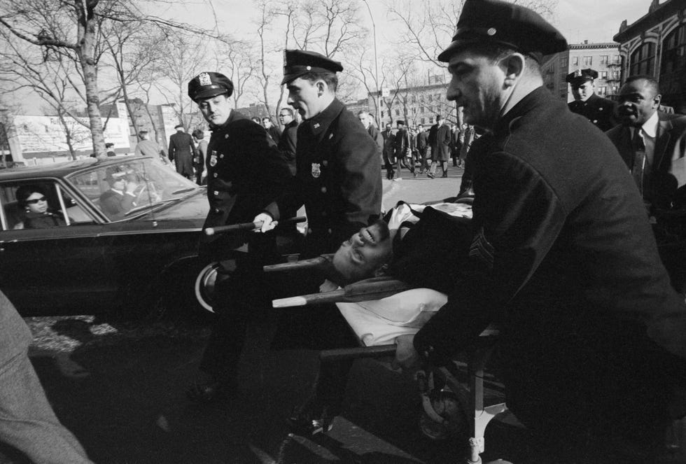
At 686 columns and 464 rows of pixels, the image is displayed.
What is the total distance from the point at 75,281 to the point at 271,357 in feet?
6.44

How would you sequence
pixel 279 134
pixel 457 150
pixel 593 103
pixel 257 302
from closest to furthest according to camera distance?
pixel 257 302 → pixel 593 103 → pixel 279 134 → pixel 457 150

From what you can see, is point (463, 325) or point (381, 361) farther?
point (381, 361)

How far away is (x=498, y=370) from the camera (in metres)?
1.60

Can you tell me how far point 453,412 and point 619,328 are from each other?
140cm

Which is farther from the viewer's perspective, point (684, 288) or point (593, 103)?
point (593, 103)

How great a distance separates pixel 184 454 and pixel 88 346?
2034 millimetres

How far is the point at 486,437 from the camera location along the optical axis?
2621 millimetres

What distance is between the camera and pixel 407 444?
260cm

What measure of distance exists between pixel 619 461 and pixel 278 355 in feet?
8.92

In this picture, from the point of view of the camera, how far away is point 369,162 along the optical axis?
247 centimetres

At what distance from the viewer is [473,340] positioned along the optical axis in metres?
1.31

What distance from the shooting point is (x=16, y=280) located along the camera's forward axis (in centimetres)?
417

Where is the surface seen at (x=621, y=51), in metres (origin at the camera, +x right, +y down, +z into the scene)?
(18.18, -11.80, 30.22)

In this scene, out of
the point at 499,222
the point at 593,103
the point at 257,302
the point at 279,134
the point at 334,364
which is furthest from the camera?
the point at 279,134

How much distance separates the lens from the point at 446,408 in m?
2.48

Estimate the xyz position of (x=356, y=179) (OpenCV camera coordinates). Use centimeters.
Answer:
(7, -28, 243)

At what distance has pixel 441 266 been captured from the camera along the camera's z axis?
1662 millimetres

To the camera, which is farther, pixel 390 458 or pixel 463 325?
pixel 390 458

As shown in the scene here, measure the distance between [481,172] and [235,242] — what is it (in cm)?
210

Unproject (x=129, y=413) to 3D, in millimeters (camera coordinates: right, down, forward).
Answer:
(-1395, 1191, 3027)

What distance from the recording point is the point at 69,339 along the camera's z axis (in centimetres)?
430

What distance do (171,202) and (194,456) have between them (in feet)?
8.84
